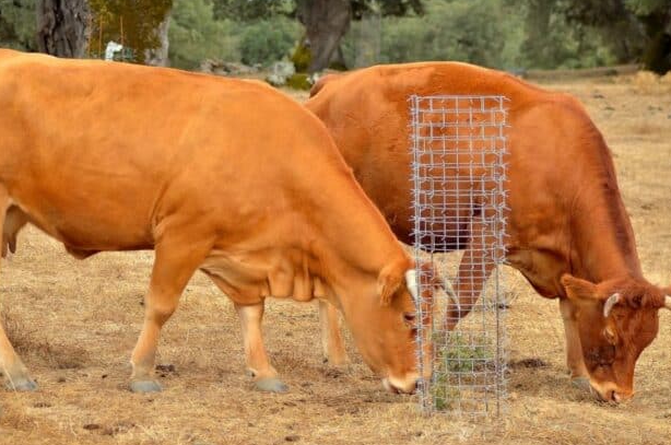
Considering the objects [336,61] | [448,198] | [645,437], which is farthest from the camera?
[336,61]

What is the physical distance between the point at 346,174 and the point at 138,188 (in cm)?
129

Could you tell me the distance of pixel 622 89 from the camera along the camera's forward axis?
33.1m

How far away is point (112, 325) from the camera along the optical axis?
10501 millimetres

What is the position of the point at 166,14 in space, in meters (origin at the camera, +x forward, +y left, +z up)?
(20.82, 2.60, 3.20)

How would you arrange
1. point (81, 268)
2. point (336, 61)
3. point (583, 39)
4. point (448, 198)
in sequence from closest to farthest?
point (448, 198) < point (81, 268) < point (336, 61) < point (583, 39)

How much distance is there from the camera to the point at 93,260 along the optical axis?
1278 cm

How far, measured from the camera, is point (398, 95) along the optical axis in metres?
10.1

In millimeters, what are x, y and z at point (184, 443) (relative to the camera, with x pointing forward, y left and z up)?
(7139, 795, -1160)

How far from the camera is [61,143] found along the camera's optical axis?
8.38 meters

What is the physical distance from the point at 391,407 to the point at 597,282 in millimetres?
1780

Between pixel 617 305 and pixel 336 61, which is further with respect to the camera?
pixel 336 61

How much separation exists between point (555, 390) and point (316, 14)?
32104 mm

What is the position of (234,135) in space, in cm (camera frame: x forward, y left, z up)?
(836, 62, 54)

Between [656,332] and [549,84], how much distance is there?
2937 centimetres

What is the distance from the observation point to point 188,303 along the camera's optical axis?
11347 millimetres

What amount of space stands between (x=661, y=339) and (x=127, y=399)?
446 centimetres

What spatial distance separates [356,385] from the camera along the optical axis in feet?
29.1

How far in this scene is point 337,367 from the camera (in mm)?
9467

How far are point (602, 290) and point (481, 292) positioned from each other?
48.9 inches

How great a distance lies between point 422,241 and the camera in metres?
9.92

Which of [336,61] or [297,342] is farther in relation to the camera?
[336,61]

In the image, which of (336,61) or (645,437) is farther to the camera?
(336,61)
